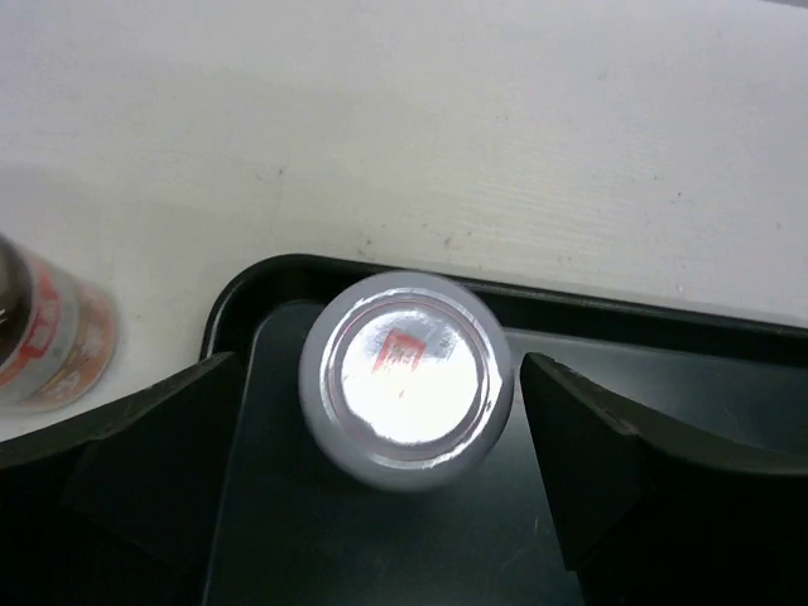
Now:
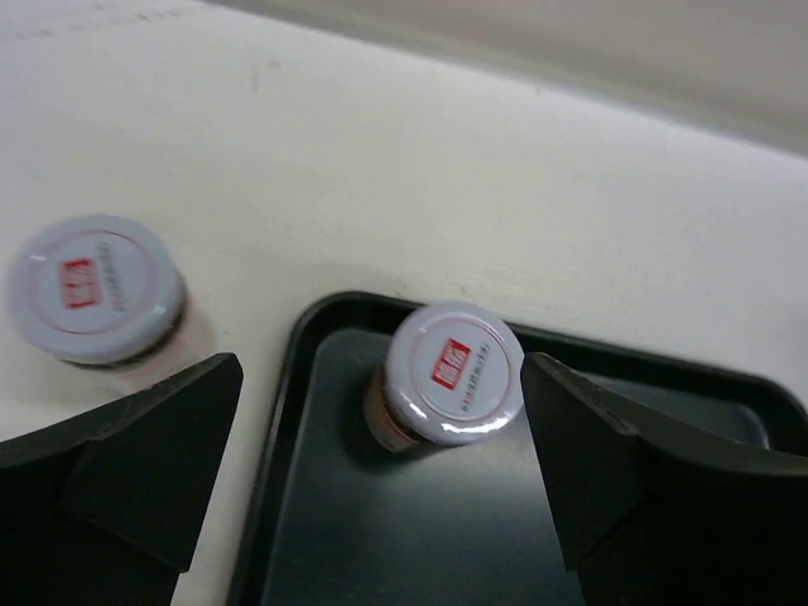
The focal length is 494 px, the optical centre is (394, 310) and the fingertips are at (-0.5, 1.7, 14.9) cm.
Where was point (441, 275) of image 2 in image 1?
[417, 224]
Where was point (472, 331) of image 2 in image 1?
[426, 316]
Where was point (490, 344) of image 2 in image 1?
[453, 333]
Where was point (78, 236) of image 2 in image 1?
out of view
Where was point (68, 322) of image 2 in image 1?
out of view
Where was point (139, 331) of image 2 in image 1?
out of view
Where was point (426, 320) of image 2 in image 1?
[359, 302]
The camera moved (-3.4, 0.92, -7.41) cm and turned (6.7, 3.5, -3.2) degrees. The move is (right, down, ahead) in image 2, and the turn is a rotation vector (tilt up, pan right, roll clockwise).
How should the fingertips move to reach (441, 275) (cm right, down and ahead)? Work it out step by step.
In image 1: (417, 224)
Lens distortion: small
With the camera's turn undone = (417, 224) rotated by (-6.7, -3.5, 3.2) degrees = (390, 283)
Shift in x = 390 - 441 = -51 px
Pixels from centre = 390 - 394 = -4 px
Depth = (focal length * move right - pixels from centre * move ahead) / shift = (494 * (-3.4) - (-4) * (-7.41)) / (-51) = (-1679.6 - 29.64) / (-51) = -1709.24 / (-51) = 33.5 cm
Right of the camera = (x - centre x) * depth / focal length = (441 - 394) * 33.5 / 494 = 3.2 cm
Down from the camera = (y - centre y) * depth / focal length = (275 - 310) * 33.5 / 494 = -2.4 cm
Offset = (right, down, depth) - fingertips = (3.2, -2.4, 33.5) - (-0.5, 1.7, 14.9) = (3.7, -4.1, 18.6) cm
Between the fingers? no
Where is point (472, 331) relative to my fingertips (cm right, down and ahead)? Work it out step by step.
In image 1: (426, 316)
Lens distortion: small
With the camera's turn undone = (426, 316) rotated by (-6.7, -3.5, 3.2) degrees = (394, 375)
Shift in x = 394 - 472 = -78 px
Pixels from centre = 394 - 394 = 0 px
Depth = (focal length * move right - pixels from centre * move ahead) / shift = (494 * (-3.4) - 0 * (-7.41)) / (-78) = (-1679.6 - 0) / (-78) = -1679.6 / (-78) = 21.5 cm
Right of the camera = (x - centre x) * depth / focal length = (472 - 394) * 21.5 / 494 = 3.4 cm
Down from the camera = (y - centre y) * depth / focal length = (331 - 310) * 21.5 / 494 = 0.9 cm
Offset = (right, down, depth) - fingertips = (3.4, 0.9, 21.5) - (-0.5, 1.7, 14.9) = (3.9, -0.8, 6.6) cm
Between the fingers? no
